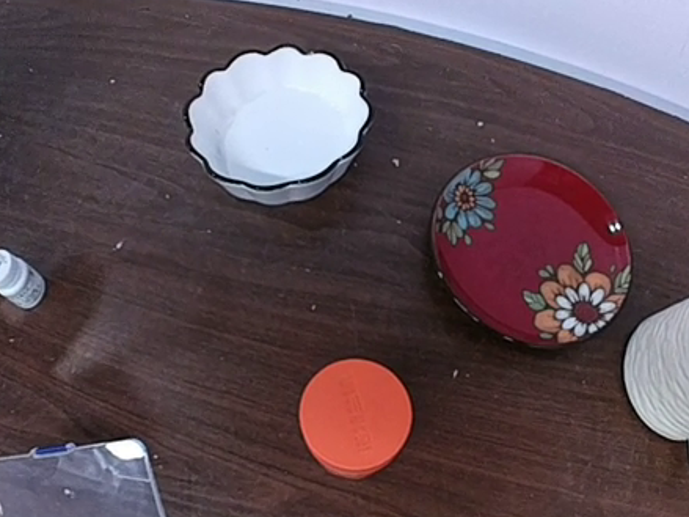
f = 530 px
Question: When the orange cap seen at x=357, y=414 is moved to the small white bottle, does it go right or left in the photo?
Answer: left

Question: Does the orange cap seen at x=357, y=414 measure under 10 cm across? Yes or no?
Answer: yes

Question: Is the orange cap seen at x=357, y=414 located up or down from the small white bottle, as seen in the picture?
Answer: down

